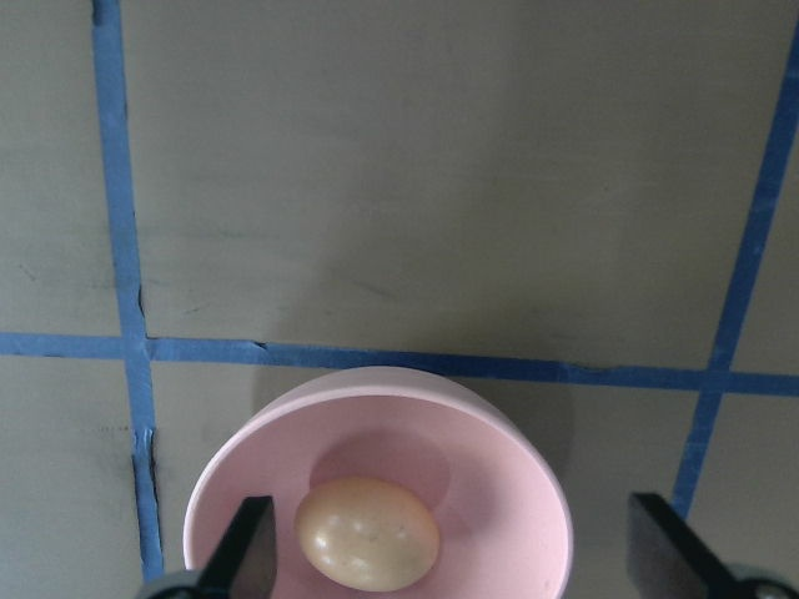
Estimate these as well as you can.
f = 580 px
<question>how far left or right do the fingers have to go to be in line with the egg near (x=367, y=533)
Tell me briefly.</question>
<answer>Something like 1.0 in left.</answer>
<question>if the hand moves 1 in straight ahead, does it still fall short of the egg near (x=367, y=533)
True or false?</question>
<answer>True</answer>
